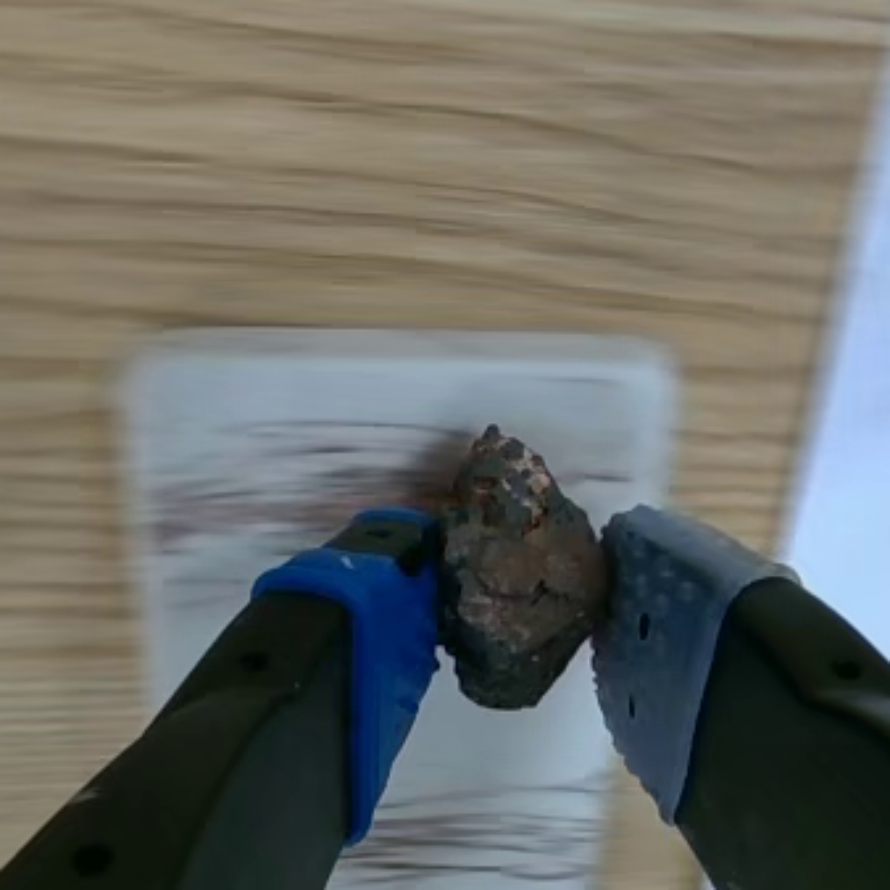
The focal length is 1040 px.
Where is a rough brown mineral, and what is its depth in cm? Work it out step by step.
Position in the image: (514, 570)
Edges: (442, 570), (608, 566)
Apparent size = √((608 − 442)² + (570 − 566)²) = 166 px
Physical size ≈ 2.3 cm
Distance from the camera = focal length × physical size ÷ apparent size = 1040 × 2.3 ÷ 166 = 14.4 cm
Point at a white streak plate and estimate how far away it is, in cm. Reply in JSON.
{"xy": [264, 443], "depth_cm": 11.6}
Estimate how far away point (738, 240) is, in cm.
12.0
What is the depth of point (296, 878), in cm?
10.7
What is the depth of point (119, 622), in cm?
13.4
